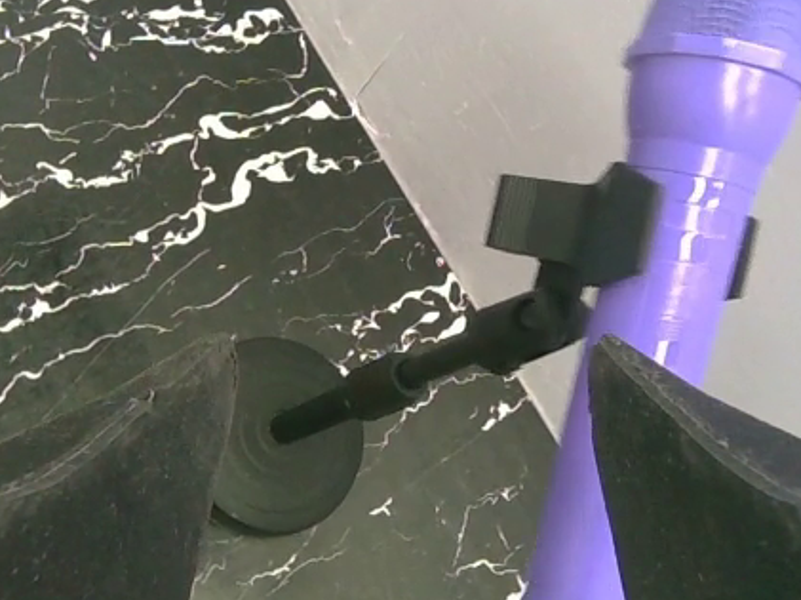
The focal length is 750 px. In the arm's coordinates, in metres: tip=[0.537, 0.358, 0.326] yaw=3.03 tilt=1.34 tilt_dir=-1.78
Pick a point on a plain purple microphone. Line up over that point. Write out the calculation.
Plain purple microphone: at (663, 265)
Where the gripper would land: (176, 517)
Gap right in the picture ≈ 0.084 m
Gap up in the picture ≈ 0.042 m
Picture right, in the arm's axes = (cos(yaw), sin(yaw)) = (cos(3.03), sin(3.03)) = (-0.994, 0.111)
Picture up, in the arm's axes = (-sin(yaw), cos(yaw)) = (-0.111, -0.994)
Move = gap right × picture right + gap up × picture up = 0.084 × (-0.994, 0.111) + 0.042 × (-0.111, -0.994) = (-0.088, -0.032) m
Goal = tip + move = (0.537, 0.358) + (-0.088, -0.032) = (0.449, 0.326) m
Length of the move = √((-0.088)² + (-0.032)²) = 0.094 m
Lined up before moving (within 0.02 m)? 0.094 ≥ 0.02, so no
